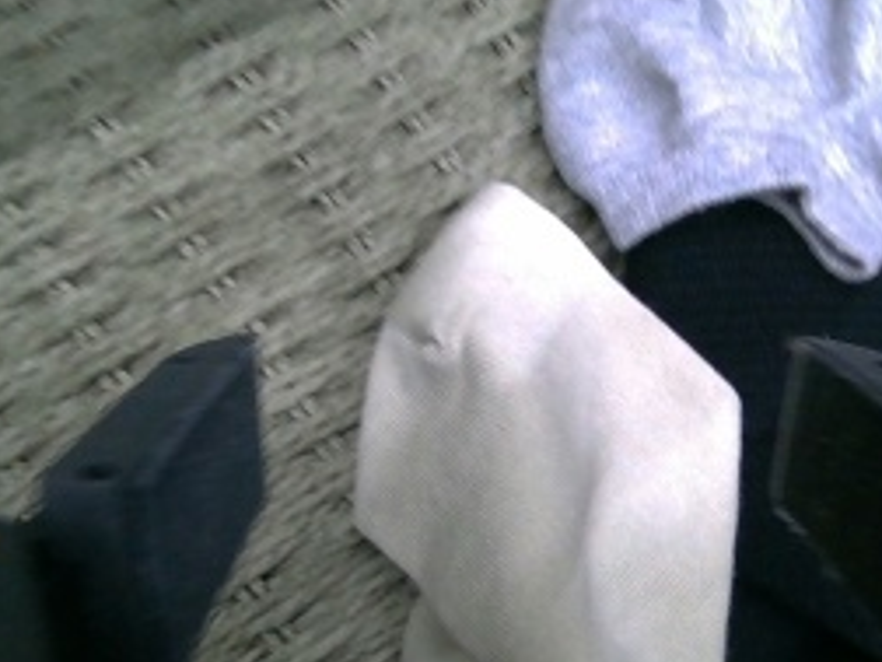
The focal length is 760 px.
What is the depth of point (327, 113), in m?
0.16
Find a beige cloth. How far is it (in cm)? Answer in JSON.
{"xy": [551, 432], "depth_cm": 13.0}
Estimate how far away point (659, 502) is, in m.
0.13
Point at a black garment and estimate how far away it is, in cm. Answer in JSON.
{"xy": [726, 274], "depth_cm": 15.3}
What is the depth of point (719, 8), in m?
0.15
